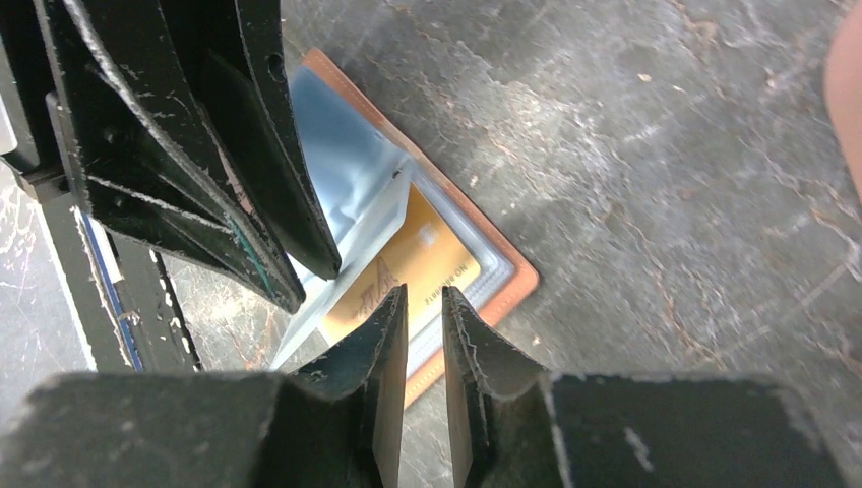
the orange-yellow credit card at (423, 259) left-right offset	Left by 0.001m
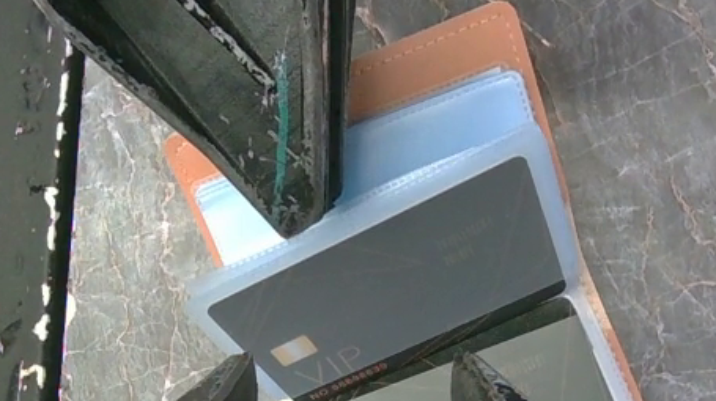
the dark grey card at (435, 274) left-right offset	Right by 0.021m
